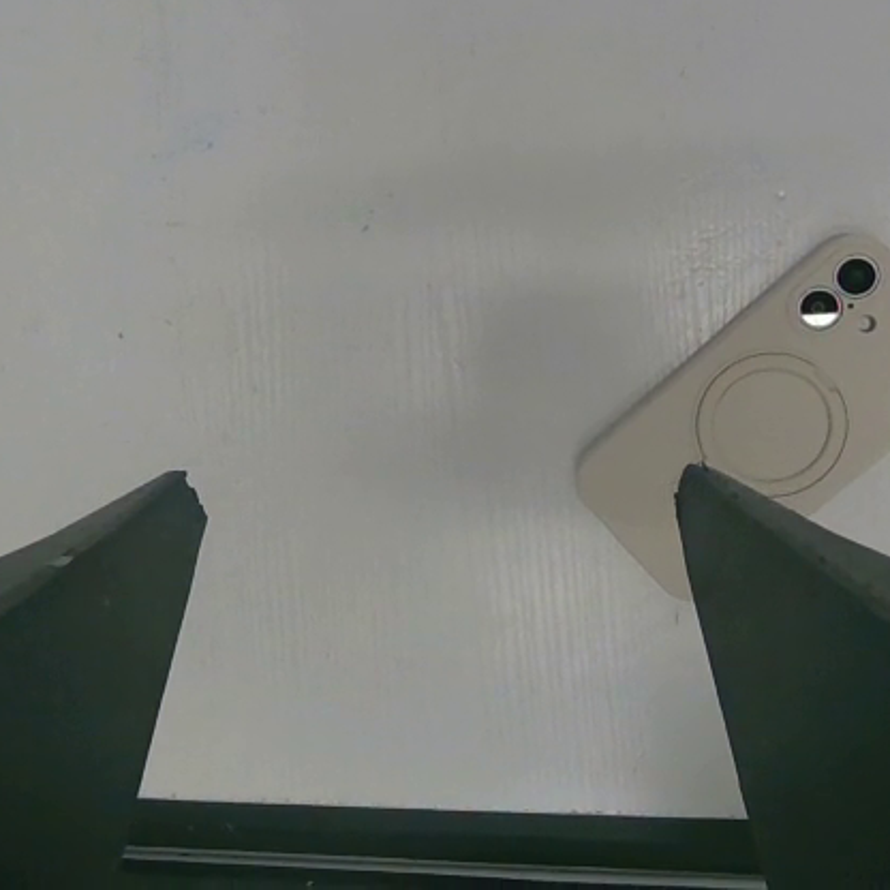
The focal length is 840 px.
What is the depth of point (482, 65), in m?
0.33
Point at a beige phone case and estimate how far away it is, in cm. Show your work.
Pixel: (792, 407)
Opposite edges: (711, 340), (837, 491)
Size in pixels = sqrt((837 - 711)**2 + (491 - 340)**2) = 197 px
Actual size ~ 7.6 cm
Depth = focal length * actual size / size in pixels = 840 * 7.6 / 197 = 32.4 cm
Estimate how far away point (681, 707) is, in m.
0.35
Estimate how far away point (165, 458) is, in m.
0.37
